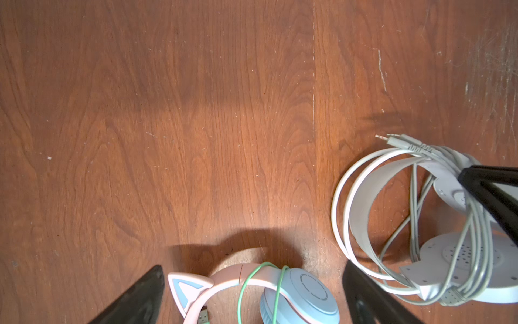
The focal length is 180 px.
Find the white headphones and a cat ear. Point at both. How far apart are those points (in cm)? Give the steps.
White headphones: at (306, 304), depth ~ 18.2 cm
Cat ear: at (187, 285), depth ~ 20.6 cm
Offset across the image ~ 12.7 cm
Depth offset = 20.6 - 18.2 = 2.4 cm
Total distance = sqrt(offset across the image**2 + depth offset**2) = sqrt(12.7**2 + 2.4**2) = 12.9 cm
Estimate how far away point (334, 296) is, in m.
0.07
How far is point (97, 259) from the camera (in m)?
0.22
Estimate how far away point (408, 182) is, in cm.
26.8
